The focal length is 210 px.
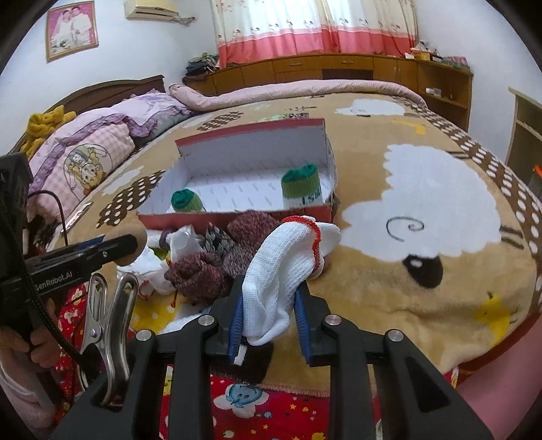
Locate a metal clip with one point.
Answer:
(108, 321)

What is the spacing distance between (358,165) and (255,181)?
181 millimetres

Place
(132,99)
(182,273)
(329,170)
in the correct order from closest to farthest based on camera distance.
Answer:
(182,273)
(329,170)
(132,99)

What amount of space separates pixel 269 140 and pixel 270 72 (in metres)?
2.250

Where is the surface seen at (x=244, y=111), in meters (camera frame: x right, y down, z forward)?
(-0.135, -0.564, 0.894)

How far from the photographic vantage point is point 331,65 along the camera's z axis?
170.1cm

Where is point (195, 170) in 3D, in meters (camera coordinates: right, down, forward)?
(-0.154, -0.116, 0.393)

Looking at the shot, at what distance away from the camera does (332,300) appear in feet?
0.579

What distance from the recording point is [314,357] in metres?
0.063

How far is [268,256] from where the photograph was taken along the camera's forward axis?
10.3 cm

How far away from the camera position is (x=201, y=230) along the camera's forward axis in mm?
250

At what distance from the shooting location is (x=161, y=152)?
710 mm

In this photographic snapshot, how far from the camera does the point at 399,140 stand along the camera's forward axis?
0.390m

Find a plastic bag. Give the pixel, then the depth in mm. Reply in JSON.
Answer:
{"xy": [179, 240], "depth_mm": 196}

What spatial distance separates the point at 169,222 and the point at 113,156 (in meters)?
0.828

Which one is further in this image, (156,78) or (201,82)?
(201,82)

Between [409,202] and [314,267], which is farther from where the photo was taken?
[409,202]

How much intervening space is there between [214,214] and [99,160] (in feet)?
2.802

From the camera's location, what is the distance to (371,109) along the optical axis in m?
0.624

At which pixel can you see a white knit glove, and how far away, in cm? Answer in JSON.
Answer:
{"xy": [280, 264], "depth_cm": 10.4}
